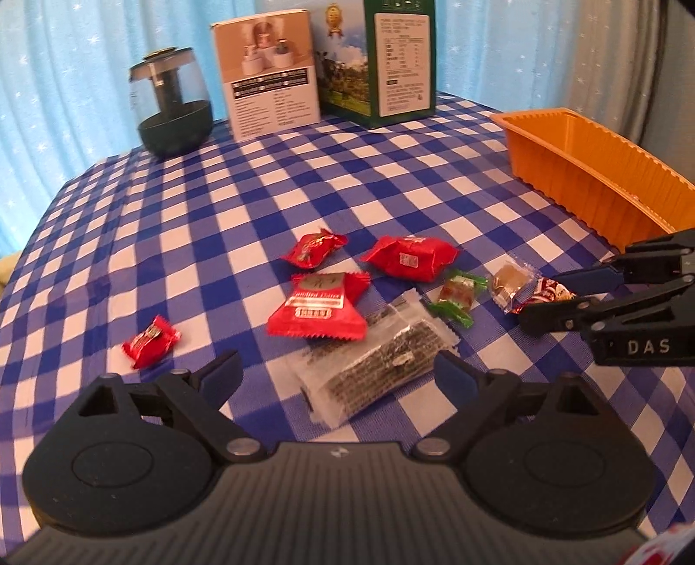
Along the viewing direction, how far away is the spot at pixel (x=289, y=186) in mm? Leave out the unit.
314
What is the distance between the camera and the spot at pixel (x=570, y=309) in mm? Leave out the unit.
139
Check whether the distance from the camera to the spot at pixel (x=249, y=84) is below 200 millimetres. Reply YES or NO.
NO
